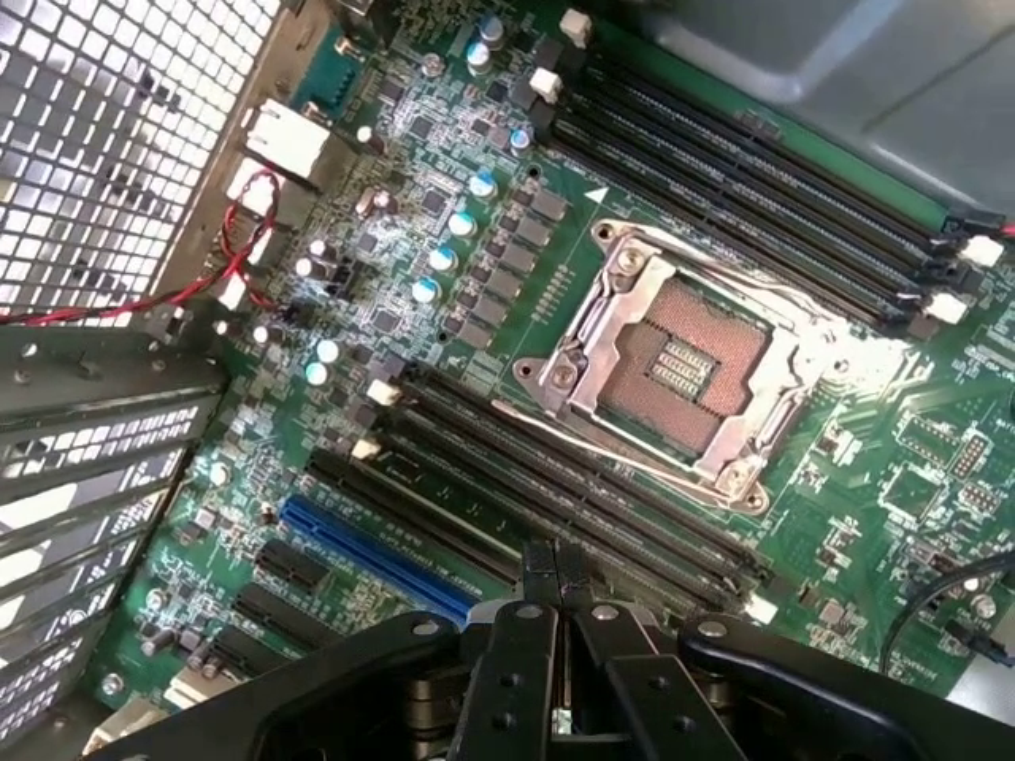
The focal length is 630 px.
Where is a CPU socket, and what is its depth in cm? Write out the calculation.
Location: (689, 360)
Edge pixels: (579, 311), (793, 418)
Size in pixels = sqrt((793 - 579)^2 + (418 - 311)^2) = 239 px
Real size ≈ 8.2 cm
Distance from the camera = focal length * real size / size in pixels = 630 * 8.2 / 239 = 21.6 cm
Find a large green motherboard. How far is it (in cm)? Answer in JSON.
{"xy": [890, 484], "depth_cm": 21.6}
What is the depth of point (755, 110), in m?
0.21
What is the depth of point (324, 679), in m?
0.09
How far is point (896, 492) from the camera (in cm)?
21.6
